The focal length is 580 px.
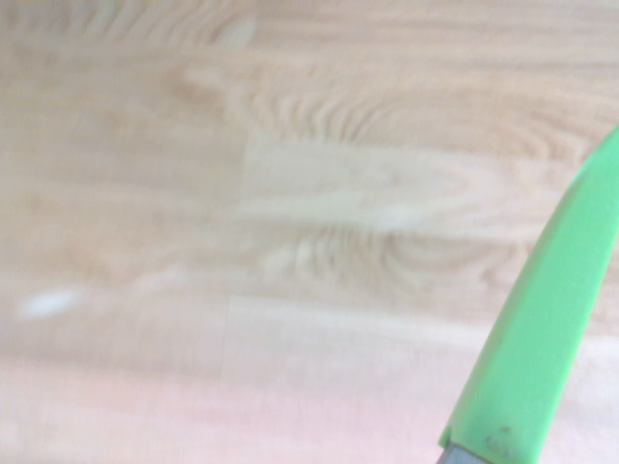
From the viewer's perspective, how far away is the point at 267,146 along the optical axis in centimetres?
34.3

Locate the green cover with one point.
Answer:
(542,330)

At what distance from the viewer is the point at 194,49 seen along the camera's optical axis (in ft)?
1.132

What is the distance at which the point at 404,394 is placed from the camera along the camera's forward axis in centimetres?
33.8

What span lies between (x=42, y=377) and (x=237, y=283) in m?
0.123

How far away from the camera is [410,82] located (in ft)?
1.129

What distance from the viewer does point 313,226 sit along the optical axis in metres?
0.342

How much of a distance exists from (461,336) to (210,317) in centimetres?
14.5

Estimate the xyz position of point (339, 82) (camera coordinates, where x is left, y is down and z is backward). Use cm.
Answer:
(-1.7, -8.5, -34.4)

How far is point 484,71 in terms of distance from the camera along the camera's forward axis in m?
0.344

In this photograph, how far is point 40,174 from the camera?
13.49 inches

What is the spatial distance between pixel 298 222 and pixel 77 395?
0.160m

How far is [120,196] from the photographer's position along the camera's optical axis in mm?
342

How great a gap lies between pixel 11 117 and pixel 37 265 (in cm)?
8.7

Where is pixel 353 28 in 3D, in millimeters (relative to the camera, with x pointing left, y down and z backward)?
(-25, -116, -345)
